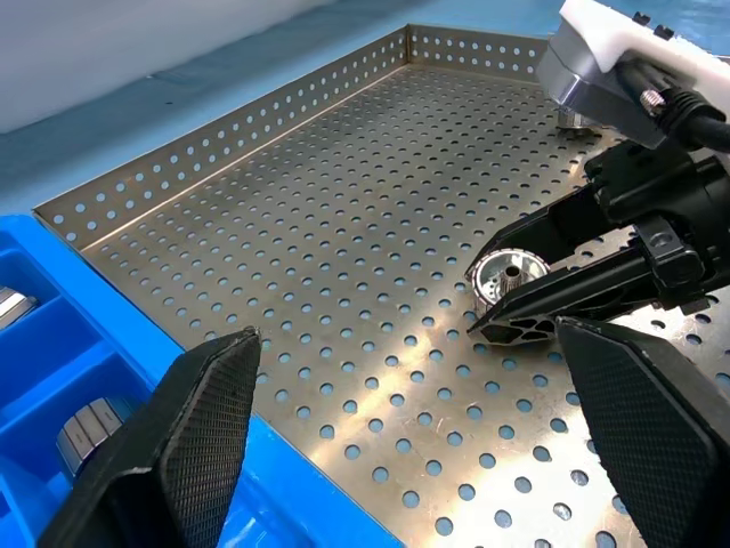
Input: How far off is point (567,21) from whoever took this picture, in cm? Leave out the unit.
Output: 15.3
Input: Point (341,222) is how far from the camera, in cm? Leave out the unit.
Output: 31.3
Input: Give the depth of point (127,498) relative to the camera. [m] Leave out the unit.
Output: 0.059
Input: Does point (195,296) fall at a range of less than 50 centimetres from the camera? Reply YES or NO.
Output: YES
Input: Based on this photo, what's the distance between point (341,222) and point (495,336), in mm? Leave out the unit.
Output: 141
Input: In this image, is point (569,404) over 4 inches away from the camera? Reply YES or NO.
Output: YES
